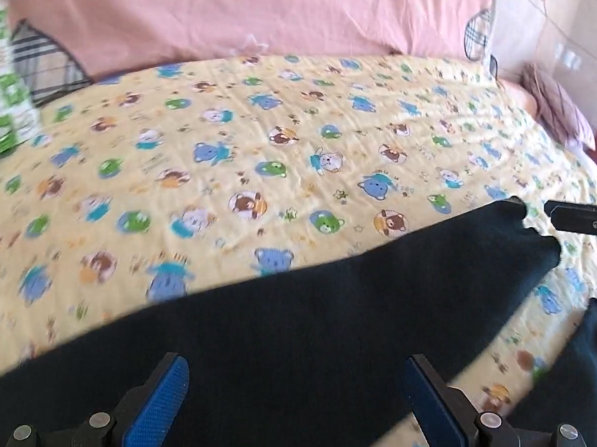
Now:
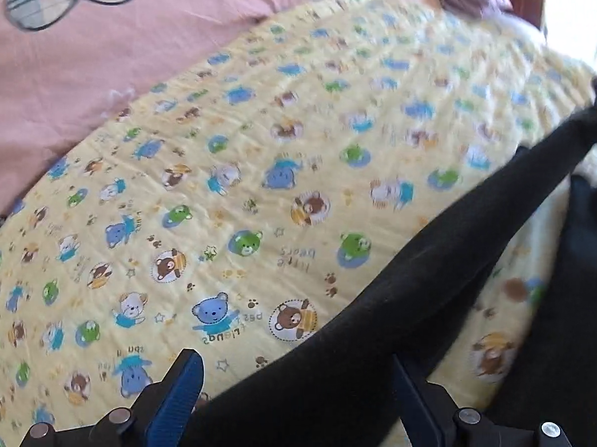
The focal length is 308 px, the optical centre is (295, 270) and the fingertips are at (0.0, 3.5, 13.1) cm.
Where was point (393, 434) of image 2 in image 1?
[393, 435]
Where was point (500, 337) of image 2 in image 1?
[504, 391]
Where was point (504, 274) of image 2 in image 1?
[521, 345]
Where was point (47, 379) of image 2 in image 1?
[64, 243]
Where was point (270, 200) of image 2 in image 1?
[359, 199]
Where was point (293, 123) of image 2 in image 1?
[399, 151]
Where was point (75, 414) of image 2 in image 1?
[79, 292]
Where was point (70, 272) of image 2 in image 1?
[142, 161]
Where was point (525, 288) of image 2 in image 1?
[532, 363]
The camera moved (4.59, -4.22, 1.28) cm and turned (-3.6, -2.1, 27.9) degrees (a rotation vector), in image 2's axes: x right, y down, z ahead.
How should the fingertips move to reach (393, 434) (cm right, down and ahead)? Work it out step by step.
Match in image 1: (393, 435)
Lens distortion: too large to triangulate
Depth by eye ≈ 13.6 cm
Right of the camera ≈ 5.0 cm
Down from the camera ≈ 8.4 cm
Offset = (right, down, depth) − fingertips = (5.0, 8.4, 13.6) − (0.0, 3.5, 13.1) = (5.0, 4.9, 0.5) cm
Is that point where the fingertips would close? no
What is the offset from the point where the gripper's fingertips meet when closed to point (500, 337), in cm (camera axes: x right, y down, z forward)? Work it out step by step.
Match in image 1: (504, 391)
Lens distortion: too large to triangulate
Depth by eye ≈ 14.2 cm
Right of the camera ≈ 11.5 cm
Down from the camera ≈ 3.8 cm
Offset = (right, down, depth) − fingertips = (11.5, 3.8, 14.2) − (0.0, 3.5, 13.1) = (11.5, 0.3, 1.1) cm
Is that point where the fingertips would close? no
